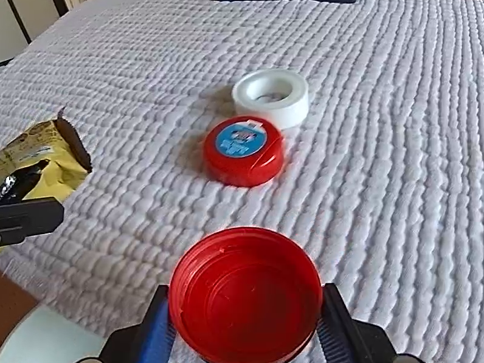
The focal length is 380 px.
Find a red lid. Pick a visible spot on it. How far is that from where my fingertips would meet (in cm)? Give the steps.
Where the fingertips would meet: pixel (250, 311), depth ~ 12.9 cm
Red lid: pixel (244, 292), depth ~ 12.1 cm
Forward = object depth - fingertip depth = 12.1 - 12.9 = -0.8 cm
Right of the fingertips ~ -0.2 cm
Down from the fingertips ~ -0.9 cm
Straight-line distance = sqrt(forward**2 + right**2 + down**2) = sqrt((-0.8)**2 + (-0.2)**2 + (-0.9)**2) = 1.2 cm
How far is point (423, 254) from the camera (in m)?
0.172
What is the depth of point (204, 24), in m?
0.354
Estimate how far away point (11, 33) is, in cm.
131.5
